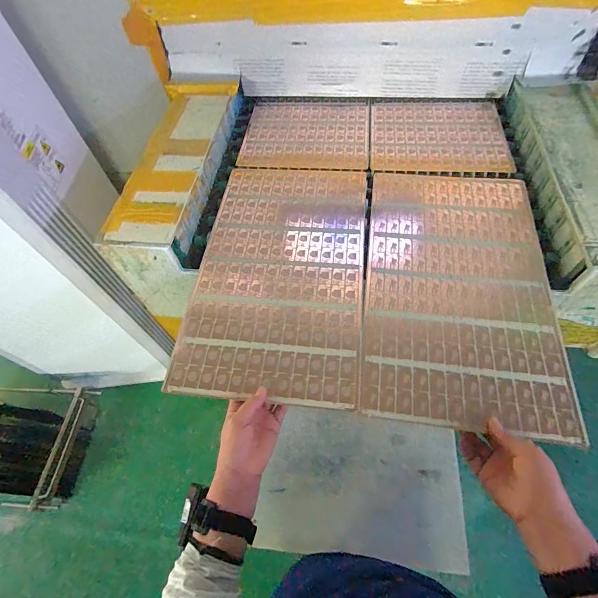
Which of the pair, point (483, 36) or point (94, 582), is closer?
point (483, 36)

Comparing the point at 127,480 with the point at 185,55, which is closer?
the point at 185,55

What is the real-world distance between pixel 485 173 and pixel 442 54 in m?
0.328

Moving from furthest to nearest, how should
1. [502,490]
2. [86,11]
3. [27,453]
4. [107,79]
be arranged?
[27,453] > [107,79] > [86,11] > [502,490]

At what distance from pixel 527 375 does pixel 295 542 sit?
684 mm

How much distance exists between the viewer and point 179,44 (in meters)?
0.875

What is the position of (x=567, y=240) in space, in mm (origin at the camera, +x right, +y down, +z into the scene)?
(481, -105, 616)

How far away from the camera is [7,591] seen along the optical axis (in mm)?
1258

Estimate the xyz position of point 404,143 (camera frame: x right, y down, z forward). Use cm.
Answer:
(25.2, -37.3, 82.6)

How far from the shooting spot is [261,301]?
608 mm

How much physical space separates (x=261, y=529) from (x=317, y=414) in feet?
1.011

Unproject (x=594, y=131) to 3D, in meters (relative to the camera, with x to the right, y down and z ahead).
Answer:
(0.632, -0.359, 0.736)

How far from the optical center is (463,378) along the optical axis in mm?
521

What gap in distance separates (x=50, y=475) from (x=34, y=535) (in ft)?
1.030

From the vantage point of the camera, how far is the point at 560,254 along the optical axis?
63.7 centimetres

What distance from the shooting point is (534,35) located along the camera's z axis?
0.789 meters

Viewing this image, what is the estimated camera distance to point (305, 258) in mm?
654

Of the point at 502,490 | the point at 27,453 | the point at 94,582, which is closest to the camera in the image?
the point at 502,490

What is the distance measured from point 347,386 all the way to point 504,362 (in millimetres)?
247

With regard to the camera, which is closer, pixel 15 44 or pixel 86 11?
pixel 15 44

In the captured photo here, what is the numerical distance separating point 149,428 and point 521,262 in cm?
156.2

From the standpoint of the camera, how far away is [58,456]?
4.216 feet

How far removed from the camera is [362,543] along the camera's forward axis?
84.0 centimetres
